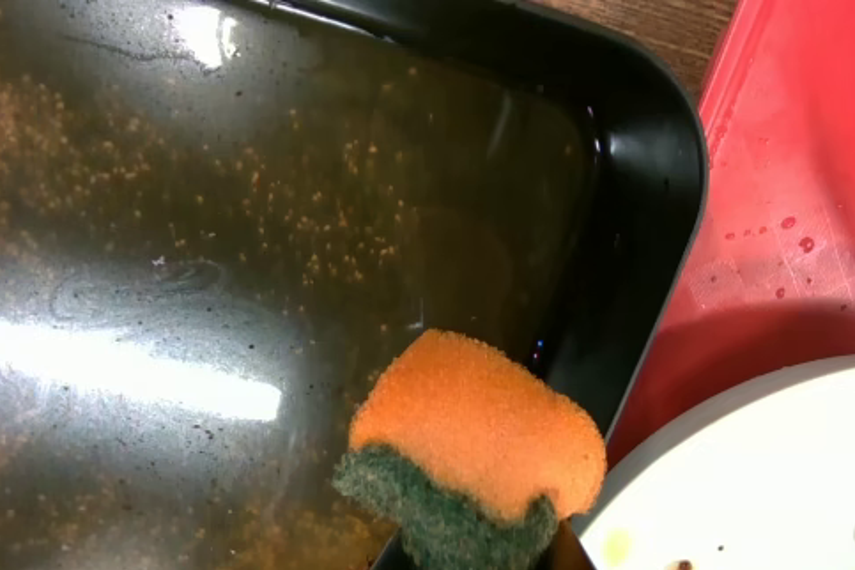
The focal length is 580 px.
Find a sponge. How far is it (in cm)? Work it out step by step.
Location: (473, 462)
Opposite edges: (367, 402), (555, 532)
Size in the image = sqrt((555 - 367)^2 + (532 - 402)^2) = 229 px
Real size: about 3.2 cm
Distance = focal length * real size / size in the image = 580 * 3.2 / 229 = 8.1 cm
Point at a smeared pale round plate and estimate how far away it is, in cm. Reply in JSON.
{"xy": [843, 487], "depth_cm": 17.4}
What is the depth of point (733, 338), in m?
0.152
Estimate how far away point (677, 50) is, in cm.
12.7
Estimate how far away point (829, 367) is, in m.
0.144
